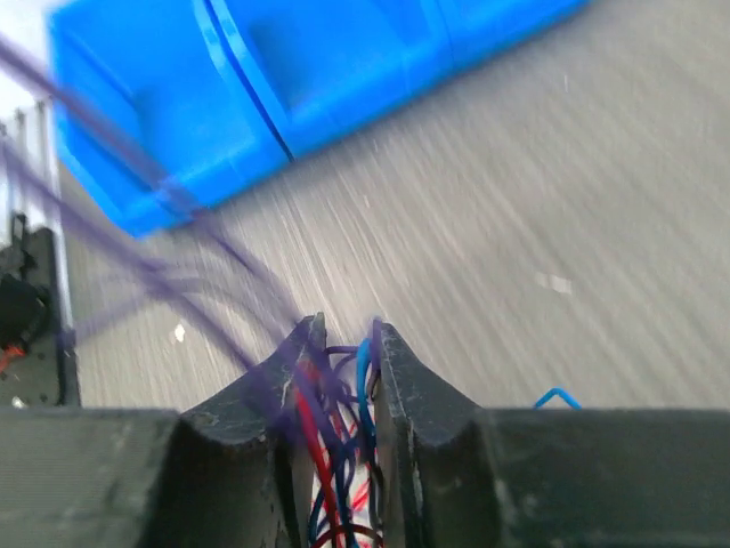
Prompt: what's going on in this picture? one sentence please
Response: a dark two-jawed gripper has a tangle of thin colored strands between its jaws, over a grey streaky surface with open blue bins near the top.

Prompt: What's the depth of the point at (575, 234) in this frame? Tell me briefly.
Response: 34.6cm.

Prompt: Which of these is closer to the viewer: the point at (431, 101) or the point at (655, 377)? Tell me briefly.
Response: The point at (655, 377) is nearer the lens.

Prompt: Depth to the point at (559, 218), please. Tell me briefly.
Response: It's roughly 35.4cm from the lens.

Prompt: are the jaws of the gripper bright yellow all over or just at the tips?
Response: neither, the jaws are dark grey to black.

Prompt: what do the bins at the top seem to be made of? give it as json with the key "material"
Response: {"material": "plastic"}

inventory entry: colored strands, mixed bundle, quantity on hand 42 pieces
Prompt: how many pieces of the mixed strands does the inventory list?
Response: the inventory lists 42 pieces.

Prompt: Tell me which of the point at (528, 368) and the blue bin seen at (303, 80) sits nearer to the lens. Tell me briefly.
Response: That would be the point at (528, 368).

